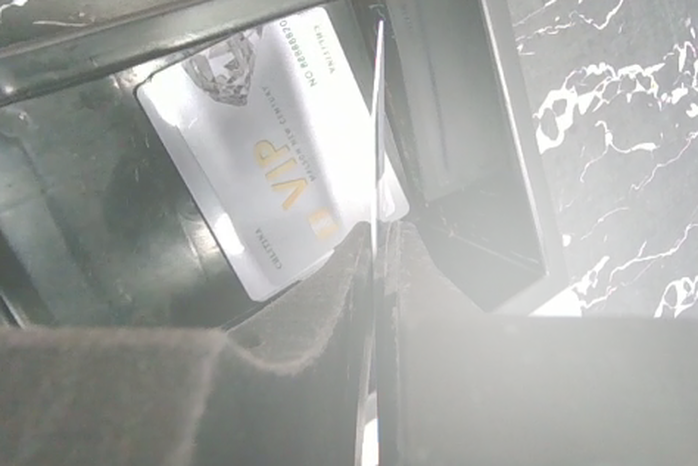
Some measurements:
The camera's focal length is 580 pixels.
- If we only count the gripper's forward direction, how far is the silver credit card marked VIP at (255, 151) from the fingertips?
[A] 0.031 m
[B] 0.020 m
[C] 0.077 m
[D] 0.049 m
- D
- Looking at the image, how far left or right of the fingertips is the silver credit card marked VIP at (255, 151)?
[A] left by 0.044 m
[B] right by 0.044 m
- A
